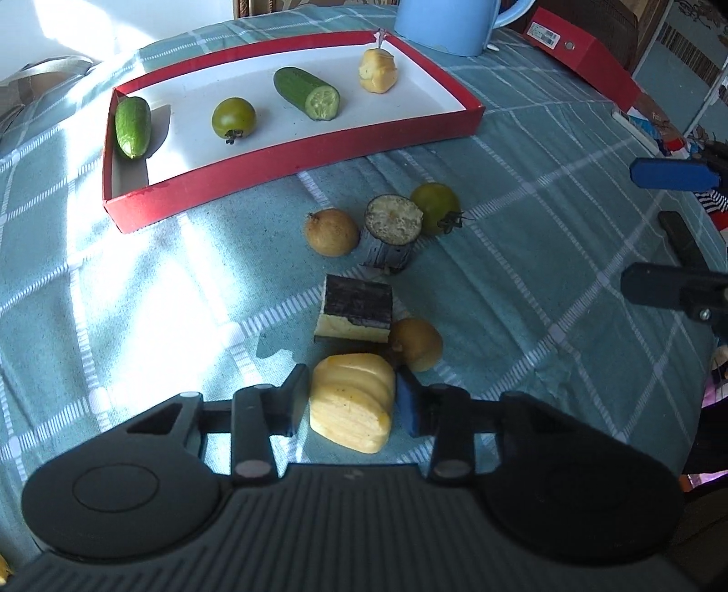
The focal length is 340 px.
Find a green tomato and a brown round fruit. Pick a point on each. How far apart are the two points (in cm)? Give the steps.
Green tomato: at (438, 202), depth ≈ 20.0 cm
Brown round fruit: at (330, 231), depth ≈ 18.7 cm
Gap across the image ≈ 6.9 cm
Depth gap = 20.0 − 18.7 = 1.3 cm
Total distance = √(gap across the image² + depth gap²) = √(6.9² + 1.3²) = 7.0 cm
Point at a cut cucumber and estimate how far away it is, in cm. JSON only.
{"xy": [299, 87], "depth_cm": 24.3}
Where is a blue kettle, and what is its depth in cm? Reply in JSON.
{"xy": [458, 27], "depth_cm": 36.7}
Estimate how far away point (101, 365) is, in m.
0.150
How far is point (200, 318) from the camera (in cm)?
17.4
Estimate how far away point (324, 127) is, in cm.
26.1
